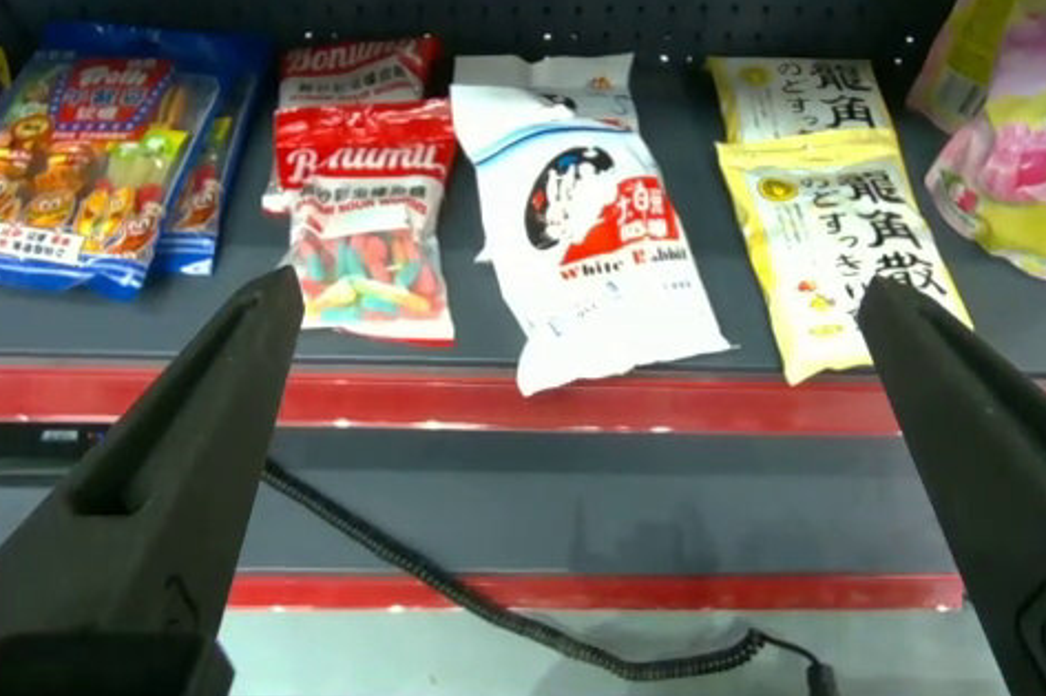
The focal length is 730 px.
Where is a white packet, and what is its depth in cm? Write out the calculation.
Pixel: (589, 250)
Edge pixels: (560, 107), (625, 371)
Size in the image = √((625 - 560)² + (371 - 107)²) = 272 px
Actual size ≈ 17.5 cm
Distance = focal length × actual size / size in the image = 730 × 17.5 / 272 = 47.0 cm
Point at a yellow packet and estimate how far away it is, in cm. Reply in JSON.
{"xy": [834, 228], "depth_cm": 47.7}
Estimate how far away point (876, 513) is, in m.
0.77
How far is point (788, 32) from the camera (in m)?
0.57
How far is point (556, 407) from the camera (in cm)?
45.4
